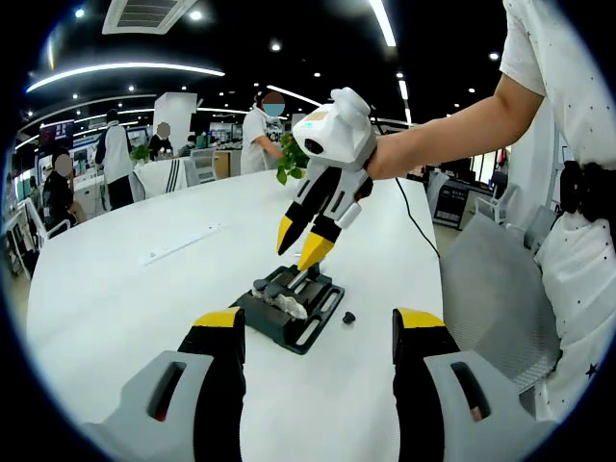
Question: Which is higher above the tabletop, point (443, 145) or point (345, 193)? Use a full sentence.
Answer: The one that's higher is point (443, 145).

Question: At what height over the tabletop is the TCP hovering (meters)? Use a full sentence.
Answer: To bring its tips level with the tabletop, the hand must descend 0.145 metres.

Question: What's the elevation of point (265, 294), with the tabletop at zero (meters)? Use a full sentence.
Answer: Point (265, 294) is 0.055 metres above the tabletop.

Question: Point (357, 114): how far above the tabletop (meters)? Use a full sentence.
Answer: Measured up from the tabletop, point (357, 114) is at 0.277 metres.

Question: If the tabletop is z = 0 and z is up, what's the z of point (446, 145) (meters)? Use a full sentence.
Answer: Measured up from the tabletop, point (446, 145) is at 0.267 metres.

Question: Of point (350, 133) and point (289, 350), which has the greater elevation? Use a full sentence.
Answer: Of point (350, 133) and point (289, 350), point (350, 133) is higher.

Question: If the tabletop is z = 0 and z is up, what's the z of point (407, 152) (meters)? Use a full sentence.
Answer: Relative to the tabletop, the height of point (407, 152) is 0.247 metres.

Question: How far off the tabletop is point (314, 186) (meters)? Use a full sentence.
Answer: Point (314, 186) is 0.190 metres above the tabletop.

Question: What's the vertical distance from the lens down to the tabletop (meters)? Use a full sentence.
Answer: The lens's height over the tabletop is 0.243 metres.

